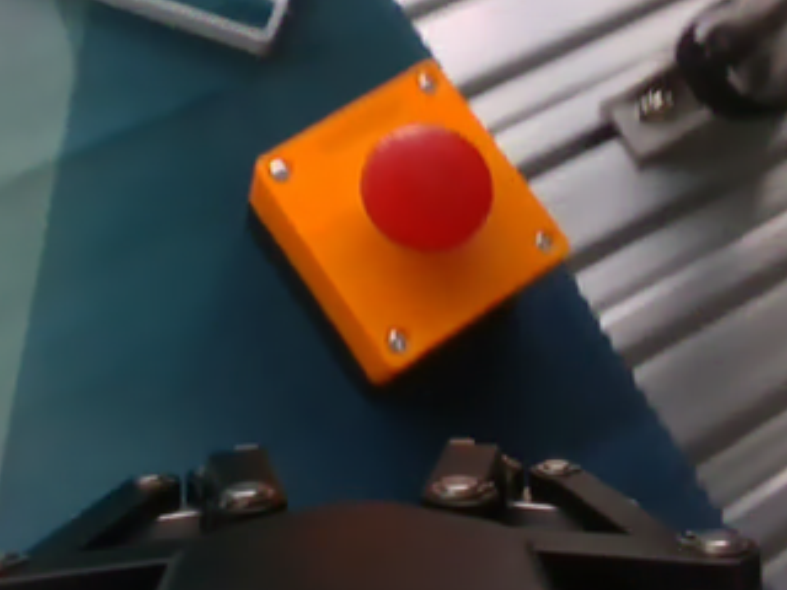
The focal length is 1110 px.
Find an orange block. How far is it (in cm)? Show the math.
Position in the image: (402, 296)
Endpoints: (334, 113), (475, 320)
Span in the image = √((475 − 334)² + (320 − 113)²) = 250 px
True span ≈ 7.9 cm
Depth = focal length × true span ÷ span in the image = 1110 × 7.9 ÷ 250 = 35.1 cm
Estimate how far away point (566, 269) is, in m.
0.418
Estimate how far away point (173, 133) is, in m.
0.409
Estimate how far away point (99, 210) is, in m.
0.395
